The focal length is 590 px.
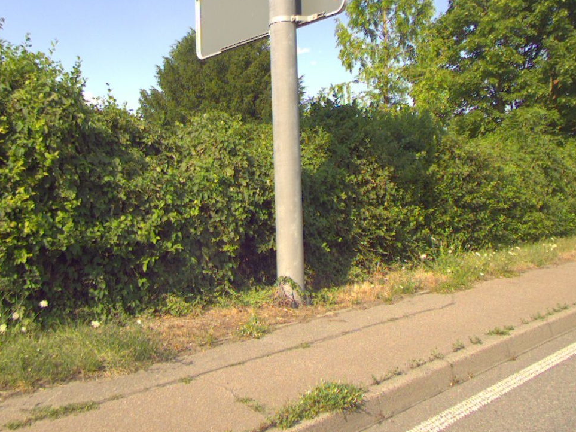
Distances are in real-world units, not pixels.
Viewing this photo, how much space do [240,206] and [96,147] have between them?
171 cm

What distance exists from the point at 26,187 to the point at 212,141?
7.54 feet

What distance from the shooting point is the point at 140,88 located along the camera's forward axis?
1900 centimetres

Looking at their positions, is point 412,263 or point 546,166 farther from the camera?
point 546,166

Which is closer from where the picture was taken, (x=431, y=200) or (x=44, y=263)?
(x=44, y=263)

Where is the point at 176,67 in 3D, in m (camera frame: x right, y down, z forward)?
(-3.70, -4.76, 19.22)

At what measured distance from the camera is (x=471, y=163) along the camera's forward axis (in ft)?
34.0

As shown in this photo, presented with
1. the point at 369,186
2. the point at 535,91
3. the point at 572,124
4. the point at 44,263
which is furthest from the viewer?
the point at 572,124

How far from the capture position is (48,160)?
4.71 metres

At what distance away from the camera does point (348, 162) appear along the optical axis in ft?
27.8

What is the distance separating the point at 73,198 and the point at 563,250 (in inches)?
369

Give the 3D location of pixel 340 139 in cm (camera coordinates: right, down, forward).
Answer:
(71, -105, 857)

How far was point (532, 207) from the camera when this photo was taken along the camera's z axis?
43.2 feet

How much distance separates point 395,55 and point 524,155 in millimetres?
6338

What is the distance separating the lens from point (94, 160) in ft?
17.5

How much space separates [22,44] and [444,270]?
20.2ft

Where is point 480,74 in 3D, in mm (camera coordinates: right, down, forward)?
(6907, -5023, 22998)

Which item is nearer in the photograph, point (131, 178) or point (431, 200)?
point (131, 178)

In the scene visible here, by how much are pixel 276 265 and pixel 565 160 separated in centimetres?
1049

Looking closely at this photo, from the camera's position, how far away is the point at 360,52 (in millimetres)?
17757

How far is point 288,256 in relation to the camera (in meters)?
6.57

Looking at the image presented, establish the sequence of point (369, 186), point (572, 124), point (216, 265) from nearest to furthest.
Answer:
point (216, 265) → point (369, 186) → point (572, 124)

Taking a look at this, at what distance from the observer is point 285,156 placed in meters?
6.57
